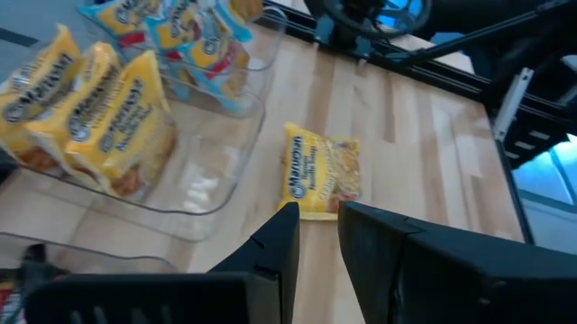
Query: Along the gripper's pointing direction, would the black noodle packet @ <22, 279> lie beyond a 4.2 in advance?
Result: No.
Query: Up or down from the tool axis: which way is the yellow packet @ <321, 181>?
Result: Shift down.
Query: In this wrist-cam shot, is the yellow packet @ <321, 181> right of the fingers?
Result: Yes.
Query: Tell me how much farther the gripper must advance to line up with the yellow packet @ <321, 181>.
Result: Close to 273 mm.
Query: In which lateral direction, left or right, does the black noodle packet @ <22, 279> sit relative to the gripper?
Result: Left, no doubt.
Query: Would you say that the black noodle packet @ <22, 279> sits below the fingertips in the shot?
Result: Yes.
